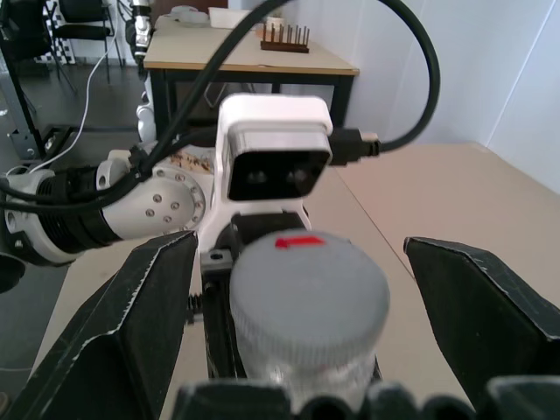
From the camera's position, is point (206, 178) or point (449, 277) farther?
point (206, 178)

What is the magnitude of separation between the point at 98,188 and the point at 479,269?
0.736 ft

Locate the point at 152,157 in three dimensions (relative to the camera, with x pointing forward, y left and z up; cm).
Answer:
(16.0, 5.7, 2.6)

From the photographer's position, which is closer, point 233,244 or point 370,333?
point 370,333

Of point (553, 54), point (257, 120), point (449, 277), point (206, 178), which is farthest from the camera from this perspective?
point (553, 54)

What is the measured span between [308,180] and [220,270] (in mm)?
57

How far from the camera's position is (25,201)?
21.6 cm

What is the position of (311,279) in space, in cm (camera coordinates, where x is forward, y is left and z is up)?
(10.0, -1.1, -2.0)

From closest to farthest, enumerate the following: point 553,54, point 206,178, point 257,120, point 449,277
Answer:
point 449,277
point 257,120
point 206,178
point 553,54

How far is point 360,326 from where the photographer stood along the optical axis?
0.091m

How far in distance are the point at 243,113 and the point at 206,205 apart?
0.116 metres

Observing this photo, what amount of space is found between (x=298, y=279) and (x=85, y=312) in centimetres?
5.7

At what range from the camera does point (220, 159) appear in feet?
0.495

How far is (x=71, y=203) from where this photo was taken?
0.223 m

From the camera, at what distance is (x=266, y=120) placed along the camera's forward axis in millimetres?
137

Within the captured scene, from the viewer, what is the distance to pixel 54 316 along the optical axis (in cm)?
32.8

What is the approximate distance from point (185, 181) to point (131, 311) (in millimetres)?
176

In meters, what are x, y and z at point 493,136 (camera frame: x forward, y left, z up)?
(0.758, -0.493, 0.168)

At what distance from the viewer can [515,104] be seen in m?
0.706

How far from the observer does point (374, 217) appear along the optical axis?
53.4cm

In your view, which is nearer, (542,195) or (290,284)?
(290,284)

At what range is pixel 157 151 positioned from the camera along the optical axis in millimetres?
158
